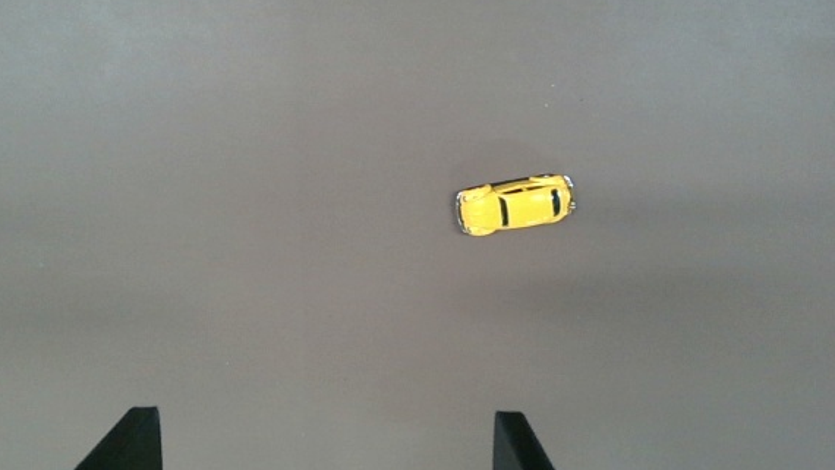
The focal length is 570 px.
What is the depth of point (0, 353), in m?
0.621
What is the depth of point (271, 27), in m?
0.539
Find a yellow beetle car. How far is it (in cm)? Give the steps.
Position in the image: (531, 201)
Opposite edges: (458, 214), (573, 194)
Apparent size = √((573 − 458)² + (214 − 194)²) = 117 px
Physical size ≈ 11.2 cm
Distance from the camera = focal length × physical size / apparent size = 570 × 11.2 / 117 = 54.6 cm
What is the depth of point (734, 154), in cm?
55.0
